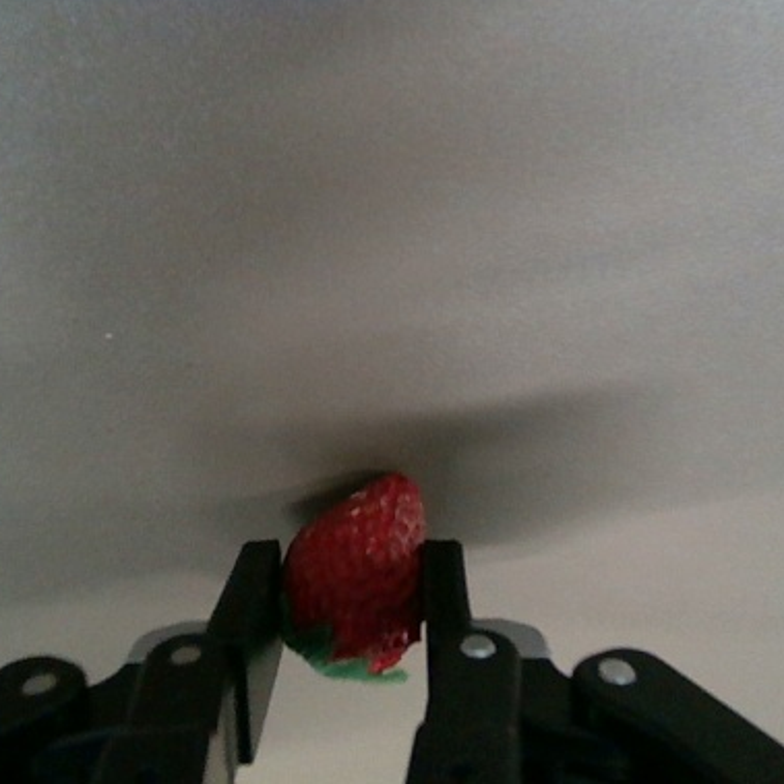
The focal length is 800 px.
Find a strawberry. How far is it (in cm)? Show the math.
Location: (354, 561)
Edges: (348, 674), (357, 491)
Size in pixels = sqrt((357 - 348)**2 + (674 - 491)**2) = 183 px
Real size ~ 3.3 cm
Distance from the camera = focal length * real size / size in pixels = 800 * 3.3 / 183 = 14.4 cm
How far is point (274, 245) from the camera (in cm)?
13.1
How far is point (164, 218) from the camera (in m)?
0.128
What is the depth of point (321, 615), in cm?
14.3
